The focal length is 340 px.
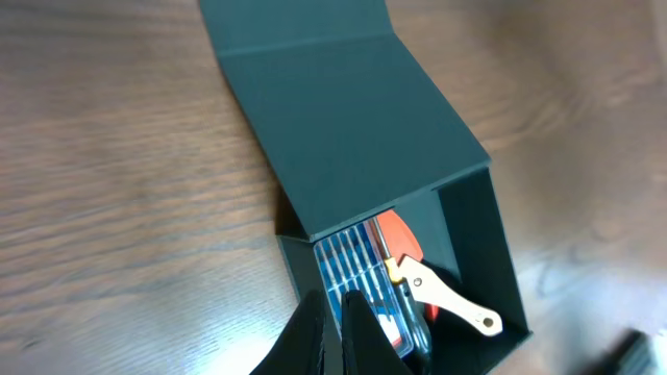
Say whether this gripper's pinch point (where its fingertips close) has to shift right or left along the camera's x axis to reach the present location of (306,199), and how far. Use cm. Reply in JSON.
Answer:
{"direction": "left", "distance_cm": 2.0}

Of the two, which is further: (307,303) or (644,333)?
(644,333)

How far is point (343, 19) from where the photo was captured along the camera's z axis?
35.1 centimetres

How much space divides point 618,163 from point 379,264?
55.7 cm

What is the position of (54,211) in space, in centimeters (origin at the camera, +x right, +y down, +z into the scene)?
(-19.8, 1.7, 23.5)

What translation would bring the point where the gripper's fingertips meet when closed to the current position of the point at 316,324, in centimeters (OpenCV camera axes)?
(-0.3, -0.5, -2.4)

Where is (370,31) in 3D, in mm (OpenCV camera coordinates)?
(37, -170, 366)

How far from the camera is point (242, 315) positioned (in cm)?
29.0

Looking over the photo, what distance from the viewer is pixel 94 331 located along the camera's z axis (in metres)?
0.242

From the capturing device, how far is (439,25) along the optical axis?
41.4 cm

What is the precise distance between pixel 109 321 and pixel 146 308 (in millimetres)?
24

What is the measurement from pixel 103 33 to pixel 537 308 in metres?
0.586

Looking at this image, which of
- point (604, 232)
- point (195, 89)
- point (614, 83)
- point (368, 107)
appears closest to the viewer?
point (195, 89)

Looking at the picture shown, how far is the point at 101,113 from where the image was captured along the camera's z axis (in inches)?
9.86

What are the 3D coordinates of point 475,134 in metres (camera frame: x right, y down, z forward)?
(0.179, -0.069, 0.433)

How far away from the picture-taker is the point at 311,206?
24.5 centimetres

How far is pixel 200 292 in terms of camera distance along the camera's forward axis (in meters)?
0.276

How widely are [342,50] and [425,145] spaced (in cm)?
12.9

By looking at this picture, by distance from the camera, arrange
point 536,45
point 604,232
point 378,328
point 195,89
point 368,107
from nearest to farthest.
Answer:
point 378,328, point 195,89, point 368,107, point 536,45, point 604,232

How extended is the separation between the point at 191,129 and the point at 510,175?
40.2 cm

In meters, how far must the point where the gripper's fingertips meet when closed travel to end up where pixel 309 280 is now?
0.191

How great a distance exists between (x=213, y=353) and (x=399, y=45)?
0.354m

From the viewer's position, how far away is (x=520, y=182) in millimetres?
471

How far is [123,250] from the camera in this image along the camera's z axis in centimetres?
25.3

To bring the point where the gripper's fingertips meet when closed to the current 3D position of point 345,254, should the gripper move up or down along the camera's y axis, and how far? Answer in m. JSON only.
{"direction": "down", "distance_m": 0.026}

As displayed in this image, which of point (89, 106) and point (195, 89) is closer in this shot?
point (89, 106)

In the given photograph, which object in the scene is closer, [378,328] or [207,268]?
[378,328]
